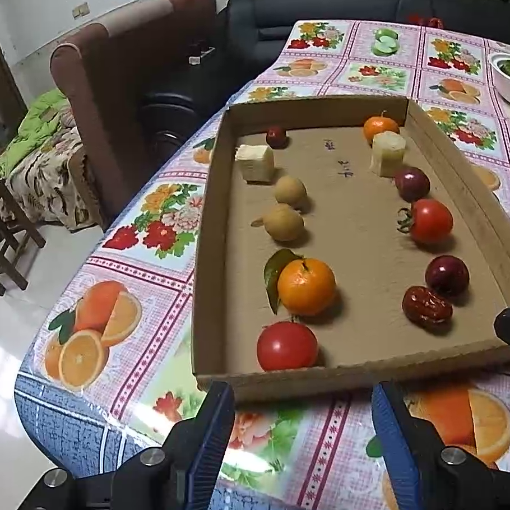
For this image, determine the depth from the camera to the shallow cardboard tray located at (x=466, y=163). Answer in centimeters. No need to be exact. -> Looks like 25 cm.
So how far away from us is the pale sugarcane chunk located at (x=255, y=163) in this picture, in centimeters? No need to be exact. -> Estimated at 27 cm.
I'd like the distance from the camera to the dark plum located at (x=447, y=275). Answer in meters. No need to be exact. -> Roughly 0.20 m.
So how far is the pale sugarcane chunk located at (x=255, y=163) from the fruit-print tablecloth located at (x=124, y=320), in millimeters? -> Around 164 mm.
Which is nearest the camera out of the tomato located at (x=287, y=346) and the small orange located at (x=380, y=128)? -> The tomato.
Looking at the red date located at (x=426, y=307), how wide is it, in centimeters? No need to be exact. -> Probably around 2 cm.
